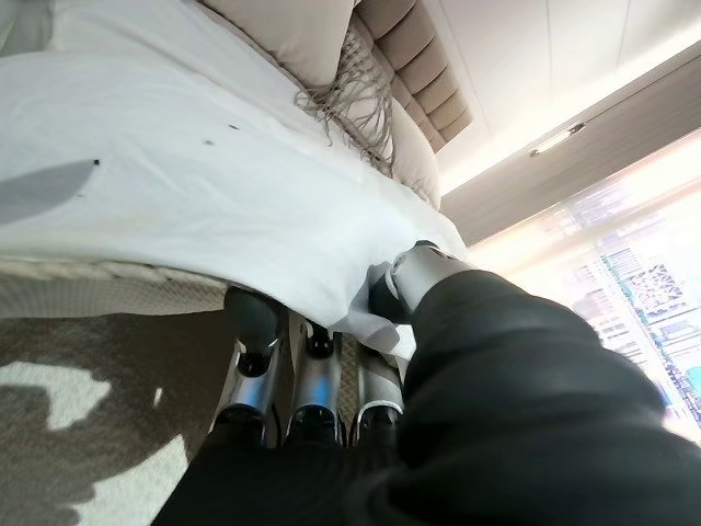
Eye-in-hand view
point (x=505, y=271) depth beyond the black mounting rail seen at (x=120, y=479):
no black mounting rail in view
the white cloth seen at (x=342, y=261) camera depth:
11.0 cm
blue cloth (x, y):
not found
